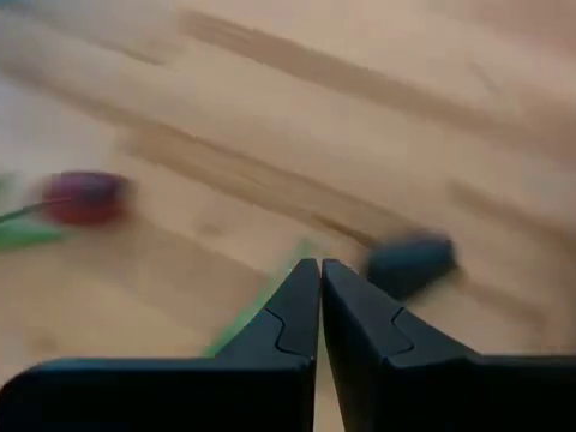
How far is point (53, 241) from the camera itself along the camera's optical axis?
240 millimetres

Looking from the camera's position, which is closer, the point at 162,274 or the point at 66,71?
the point at 162,274

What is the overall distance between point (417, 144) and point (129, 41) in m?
0.193

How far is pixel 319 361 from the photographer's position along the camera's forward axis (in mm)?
212

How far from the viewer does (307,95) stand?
23.2cm

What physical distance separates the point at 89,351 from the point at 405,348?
225 millimetres

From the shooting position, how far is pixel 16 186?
0.813 feet

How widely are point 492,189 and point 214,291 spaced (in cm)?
16.6

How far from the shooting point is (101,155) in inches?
9.57

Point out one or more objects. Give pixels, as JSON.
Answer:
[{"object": "green stem", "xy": [241, 319]}]

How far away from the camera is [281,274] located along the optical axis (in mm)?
221

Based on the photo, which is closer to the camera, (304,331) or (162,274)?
(304,331)

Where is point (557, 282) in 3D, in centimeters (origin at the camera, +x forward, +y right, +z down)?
(20.2, 14.1, 3.5)

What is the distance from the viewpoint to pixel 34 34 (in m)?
0.258

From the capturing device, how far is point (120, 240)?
0.235 meters

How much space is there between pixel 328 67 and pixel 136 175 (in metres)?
0.134

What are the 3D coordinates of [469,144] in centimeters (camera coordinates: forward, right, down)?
(21.7, 10.2, -4.0)

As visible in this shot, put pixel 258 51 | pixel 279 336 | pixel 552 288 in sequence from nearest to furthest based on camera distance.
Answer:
pixel 279 336 < pixel 552 288 < pixel 258 51
